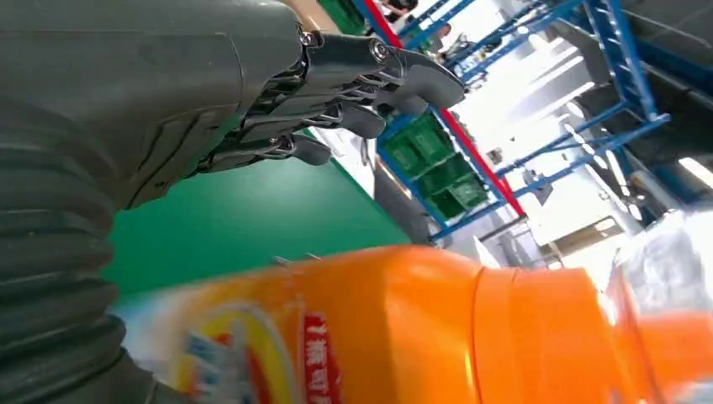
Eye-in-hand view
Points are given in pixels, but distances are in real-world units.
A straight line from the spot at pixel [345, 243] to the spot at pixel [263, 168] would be 20 centimeters long.
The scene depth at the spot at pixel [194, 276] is 38 centimeters.
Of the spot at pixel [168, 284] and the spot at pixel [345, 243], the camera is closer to the spot at pixel [168, 284].
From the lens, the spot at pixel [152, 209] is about 38 centimeters away.
